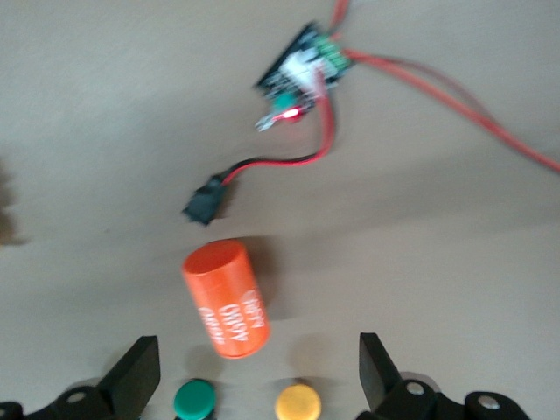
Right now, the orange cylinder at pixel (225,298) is 7.9 cm from the gripper tips.
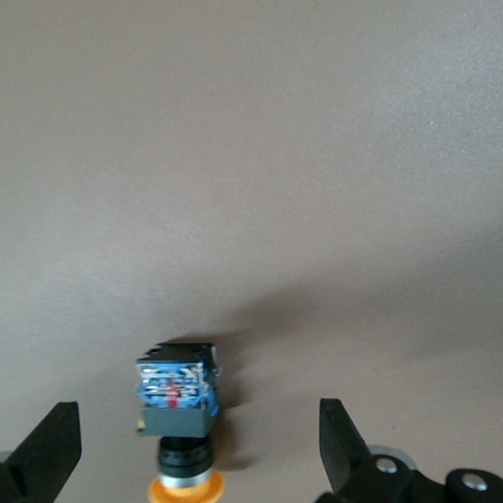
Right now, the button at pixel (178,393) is 3.3 cm from the gripper tips.
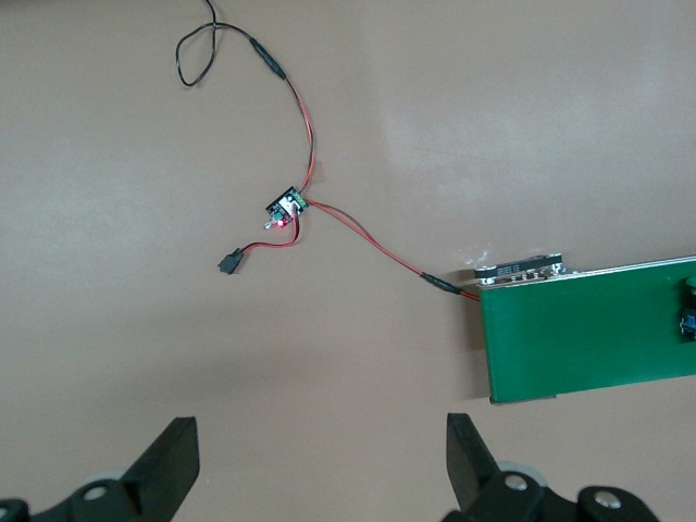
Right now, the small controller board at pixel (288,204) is 43.8 cm from the gripper tips.
